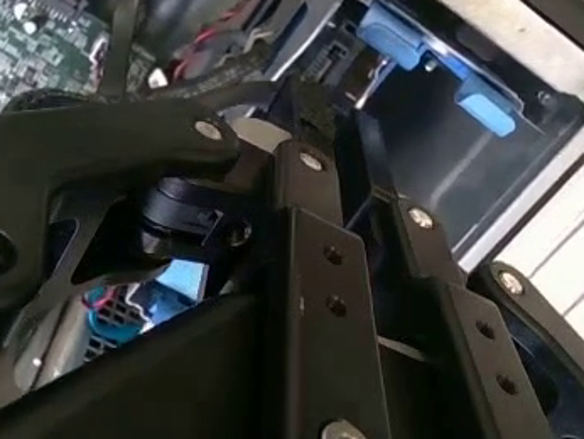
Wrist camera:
* **shallower of the point at (x=405, y=173) and the point at (x=68, y=203):** point at (x=68, y=203)
* **viewer distance to the point at (x=275, y=186) (inches):** 4.2
* **depth offset the point at (x=208, y=39) relative to the point at (x=240, y=183) (inches):** 4.8
* **the point at (x=124, y=264) camera depth (inches):** 4.1
